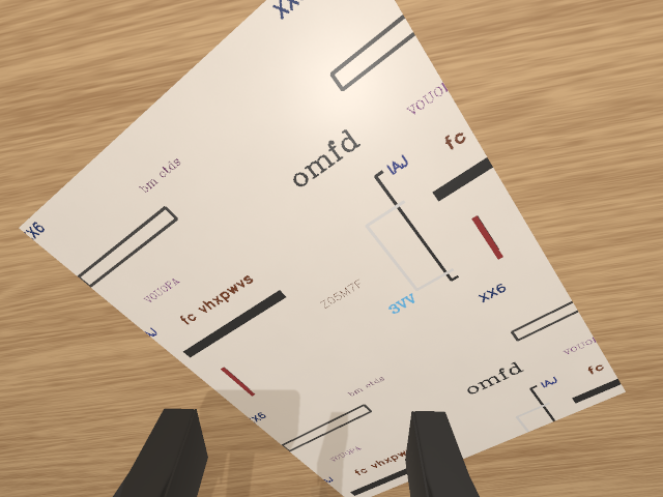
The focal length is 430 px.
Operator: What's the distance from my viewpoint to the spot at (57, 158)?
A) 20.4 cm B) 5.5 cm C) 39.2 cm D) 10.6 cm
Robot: A)
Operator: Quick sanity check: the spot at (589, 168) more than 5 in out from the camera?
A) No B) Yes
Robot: B)
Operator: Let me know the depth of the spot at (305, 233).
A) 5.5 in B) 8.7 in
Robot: B)
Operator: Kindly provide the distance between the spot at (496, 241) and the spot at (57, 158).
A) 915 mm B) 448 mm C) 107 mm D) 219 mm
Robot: D)
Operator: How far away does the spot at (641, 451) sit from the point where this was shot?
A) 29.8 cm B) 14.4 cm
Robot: A)
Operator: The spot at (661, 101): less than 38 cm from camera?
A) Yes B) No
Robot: A)
